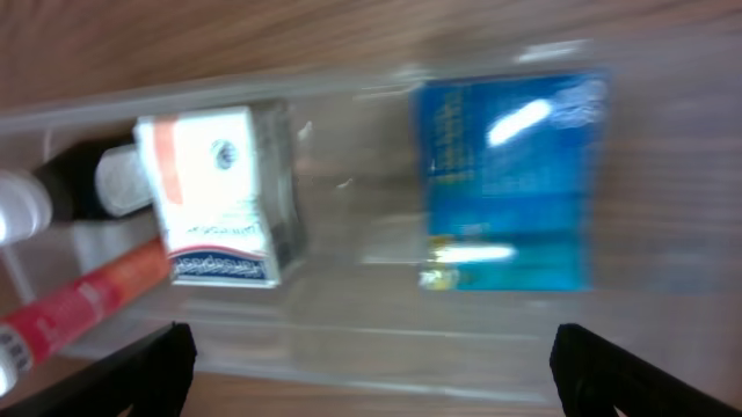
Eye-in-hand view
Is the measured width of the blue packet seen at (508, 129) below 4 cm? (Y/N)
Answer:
N
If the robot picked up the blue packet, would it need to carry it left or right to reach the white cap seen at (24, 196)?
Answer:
left
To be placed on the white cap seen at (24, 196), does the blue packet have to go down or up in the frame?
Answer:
down
